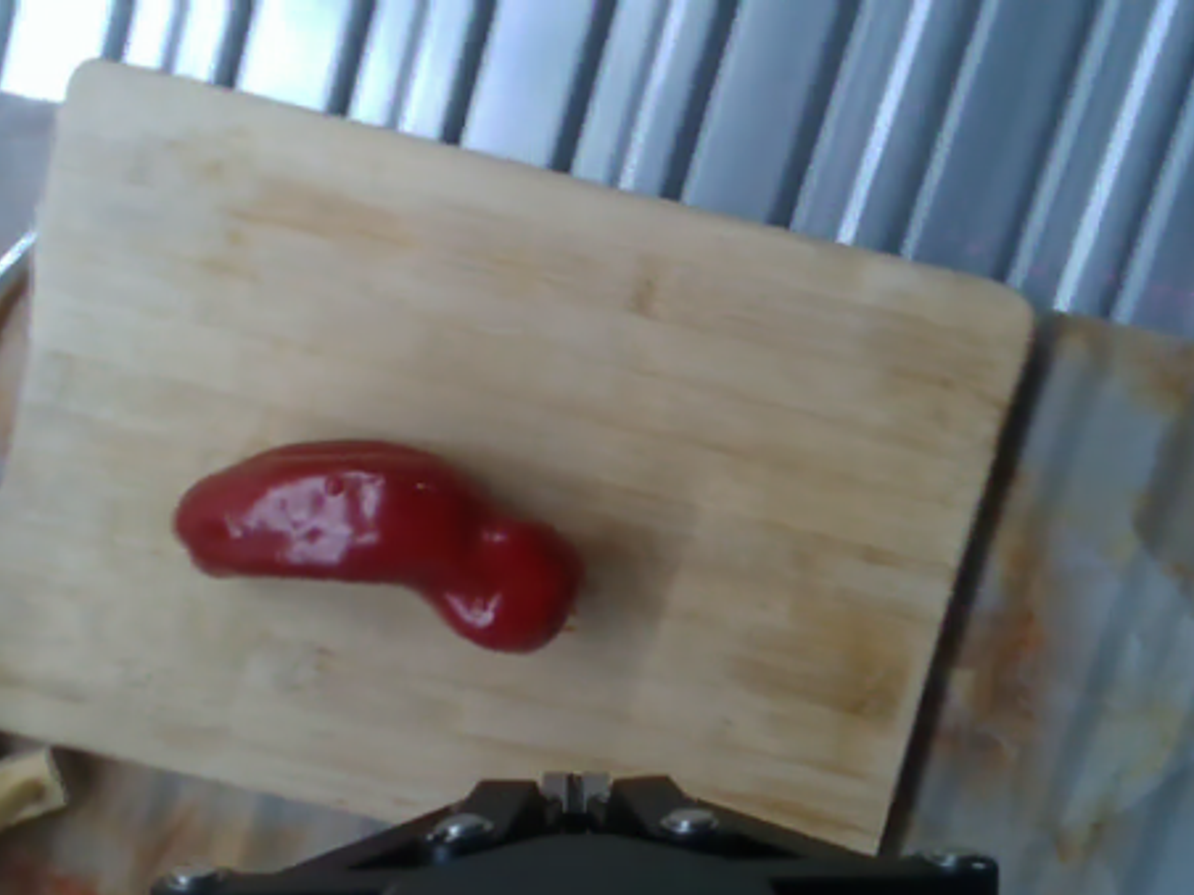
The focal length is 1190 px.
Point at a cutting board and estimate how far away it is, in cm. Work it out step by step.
Position in the image: (711, 384)
Opposite edges: (26, 388), (941, 616)
Size in the image = √((941 − 26)² + (616 − 388)²) = 943 px
Actual size ≈ 32.7 cm
Depth = focal length × actual size / size in the image = 1190 × 32.7 / 943 = 41.3 cm
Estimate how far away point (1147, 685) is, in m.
0.438
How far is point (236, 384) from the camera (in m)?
0.411
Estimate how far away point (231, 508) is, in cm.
37.8
